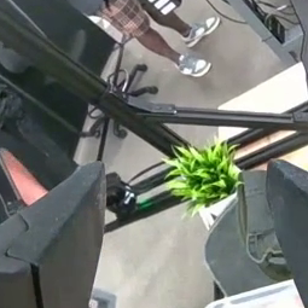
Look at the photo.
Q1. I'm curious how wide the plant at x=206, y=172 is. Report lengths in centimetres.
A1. 11.5 cm

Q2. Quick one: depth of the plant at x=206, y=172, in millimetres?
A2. 609 mm

